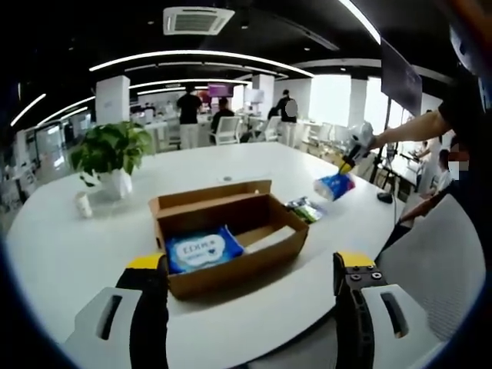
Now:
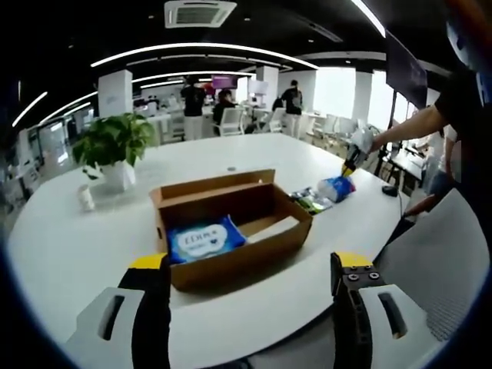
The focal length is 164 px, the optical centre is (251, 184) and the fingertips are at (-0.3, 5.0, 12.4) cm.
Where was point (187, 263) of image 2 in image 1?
[186, 273]
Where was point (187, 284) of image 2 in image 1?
[186, 293]
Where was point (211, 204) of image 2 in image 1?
[209, 214]
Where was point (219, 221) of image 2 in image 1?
[217, 231]
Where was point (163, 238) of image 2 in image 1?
[162, 248]
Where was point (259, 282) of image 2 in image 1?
[257, 291]
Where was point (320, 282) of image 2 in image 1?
[316, 289]
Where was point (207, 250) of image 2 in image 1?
[206, 259]
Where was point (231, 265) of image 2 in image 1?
[230, 275]
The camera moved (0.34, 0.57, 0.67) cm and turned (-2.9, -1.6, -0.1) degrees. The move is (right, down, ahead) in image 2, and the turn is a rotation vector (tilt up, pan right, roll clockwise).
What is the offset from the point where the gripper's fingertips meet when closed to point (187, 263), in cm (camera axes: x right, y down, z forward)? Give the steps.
In image 1: (186, 273)
Lens distortion: too large to triangulate
Depth by eye ≈ 20.9 cm
Right of the camera ≈ -9.4 cm
Down from the camera ≈ 11.7 cm
From the fingertips = (right, down, depth) - fingertips = (-9.4, 11.7, 20.9) - (-0.3, 5.0, 12.4) = (-9.1, 6.7, 8.5) cm
Would closing now pinch that exact spot? no
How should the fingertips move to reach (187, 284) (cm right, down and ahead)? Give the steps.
In image 1: (186, 293)
Lens distortion: too large to triangulate
Depth by eye ≈ 23.7 cm
Right of the camera ≈ -11.4 cm
Down from the camera ≈ 18.0 cm
From the fingertips = (right, down, depth) - fingertips = (-11.4, 18.0, 23.7) - (-0.3, 5.0, 12.4) = (-11.1, 13.0, 11.3) cm
Would closing now pinch that exact spot? no
